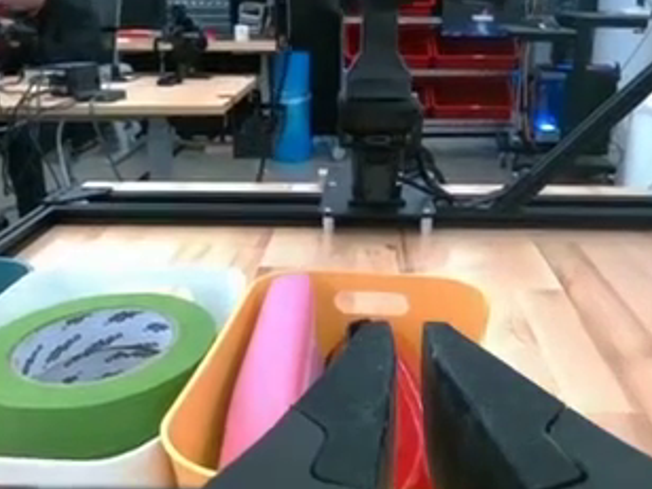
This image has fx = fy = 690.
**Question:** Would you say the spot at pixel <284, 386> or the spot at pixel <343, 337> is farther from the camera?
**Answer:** The spot at pixel <343, 337>

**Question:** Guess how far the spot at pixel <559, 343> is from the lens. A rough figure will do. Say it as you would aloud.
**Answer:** Fifty-one centimetres

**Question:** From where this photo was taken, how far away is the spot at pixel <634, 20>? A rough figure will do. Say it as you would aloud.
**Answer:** Three hundred forty-two centimetres

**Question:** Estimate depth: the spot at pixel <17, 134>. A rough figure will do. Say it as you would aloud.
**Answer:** Two hundred four centimetres

